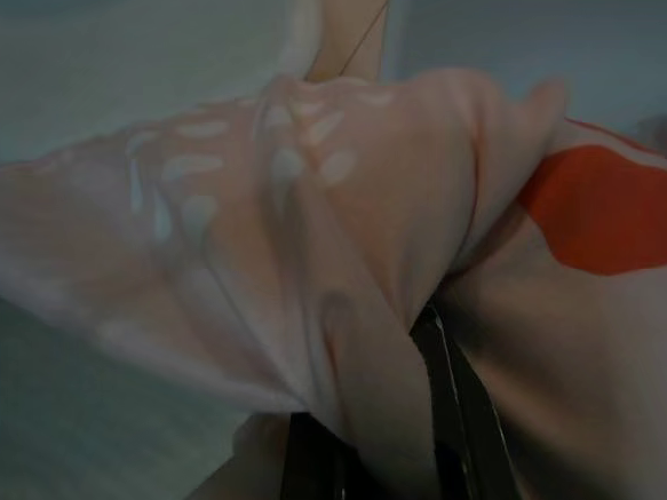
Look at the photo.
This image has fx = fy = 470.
Operator: What's the depth of the spot at column 316, row 222 in this frame? (Unit: centimeters)
Robot: 7.4
Operator: Looking at this photo, what's the depth of the spot at column 474, row 276? (Unit: centimeters)
Robot: 9.1
Operator: Along the viewing direction, how far away is the spot at column 182, row 183? (Unit: centimeters)
Robot: 9.6
Operator: Find the depth of the spot at column 382, row 303. (Unit: centimeters)
Robot: 6.7
Operator: Let me know the depth of the spot at column 262, row 356. (Unit: centimeters)
Robot: 6.9
